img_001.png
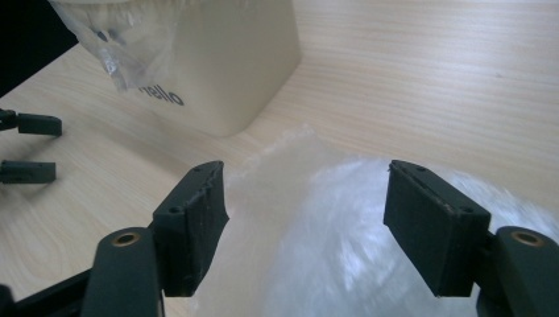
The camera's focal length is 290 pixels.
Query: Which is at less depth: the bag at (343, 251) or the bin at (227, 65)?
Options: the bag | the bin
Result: the bag
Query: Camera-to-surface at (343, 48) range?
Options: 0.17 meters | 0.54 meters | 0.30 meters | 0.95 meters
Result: 0.30 meters
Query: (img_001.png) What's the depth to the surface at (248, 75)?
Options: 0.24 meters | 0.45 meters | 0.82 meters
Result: 0.24 meters
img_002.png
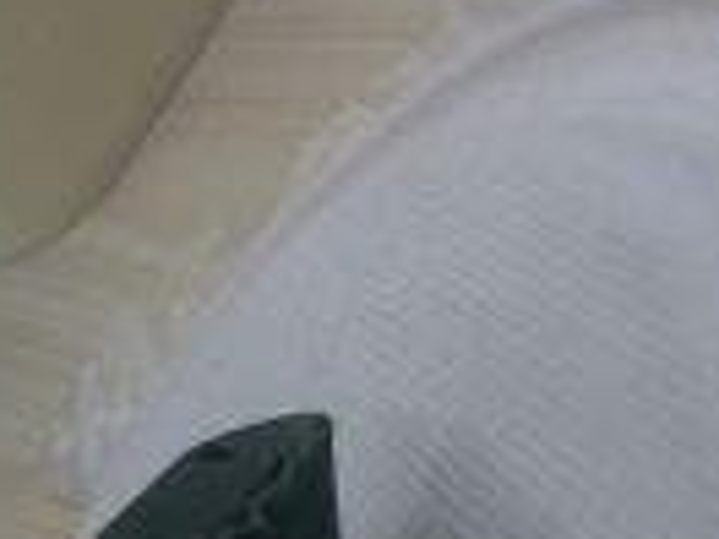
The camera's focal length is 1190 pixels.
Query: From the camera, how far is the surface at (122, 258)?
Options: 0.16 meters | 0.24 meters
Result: 0.24 meters
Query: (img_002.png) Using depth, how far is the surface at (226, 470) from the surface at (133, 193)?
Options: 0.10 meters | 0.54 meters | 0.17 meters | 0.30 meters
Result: 0.17 meters
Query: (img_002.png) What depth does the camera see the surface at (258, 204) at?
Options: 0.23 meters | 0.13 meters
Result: 0.23 meters
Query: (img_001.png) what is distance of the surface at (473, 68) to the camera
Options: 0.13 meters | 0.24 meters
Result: 0.24 meters
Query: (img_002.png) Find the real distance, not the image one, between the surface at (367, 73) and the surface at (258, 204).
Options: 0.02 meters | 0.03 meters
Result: 0.03 meters
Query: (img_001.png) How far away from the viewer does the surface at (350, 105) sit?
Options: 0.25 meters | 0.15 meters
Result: 0.25 meters
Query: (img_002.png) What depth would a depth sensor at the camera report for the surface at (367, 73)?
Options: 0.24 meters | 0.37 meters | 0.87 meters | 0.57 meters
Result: 0.24 meters
